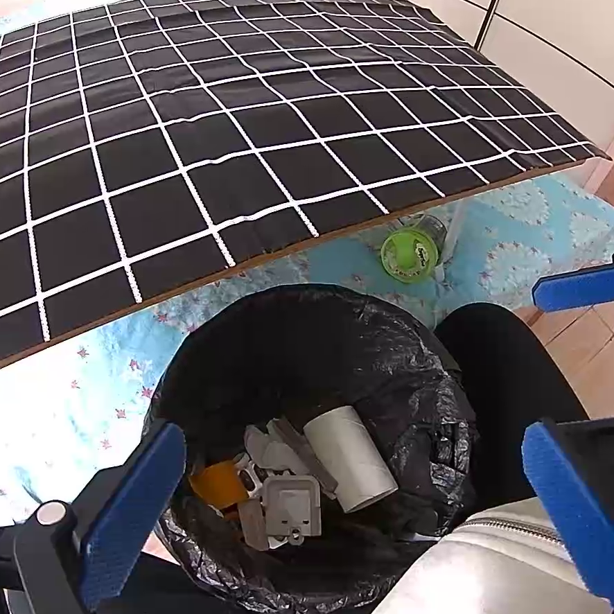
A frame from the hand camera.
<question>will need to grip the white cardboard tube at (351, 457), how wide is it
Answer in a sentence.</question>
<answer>To grasp the white cardboard tube at (351, 457), the gripper must open about 5.4 centimetres.</answer>
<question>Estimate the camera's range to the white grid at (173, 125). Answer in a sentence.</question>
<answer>Looking through the camera, the white grid at (173, 125) is about 24.6 centimetres away.</answer>
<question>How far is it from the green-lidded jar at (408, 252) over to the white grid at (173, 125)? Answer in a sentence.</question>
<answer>Measured point to point, the green-lidded jar at (408, 252) and the white grid at (173, 125) are 35.7 centimetres apart.</answer>
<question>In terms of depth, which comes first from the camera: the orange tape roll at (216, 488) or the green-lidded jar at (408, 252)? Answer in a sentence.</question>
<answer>Of the green-lidded jar at (408, 252) and the orange tape roll at (216, 488), the one nearer the lens is the orange tape roll.</answer>
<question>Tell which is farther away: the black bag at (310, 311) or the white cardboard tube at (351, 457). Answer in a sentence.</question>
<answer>Ranking the black bag at (310, 311) and the white cardboard tube at (351, 457) by depth, the farther comes out as the white cardboard tube.</answer>
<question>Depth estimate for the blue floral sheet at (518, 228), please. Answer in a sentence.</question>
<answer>The blue floral sheet at (518, 228) appears at a camera distance of 71.5 centimetres.</answer>
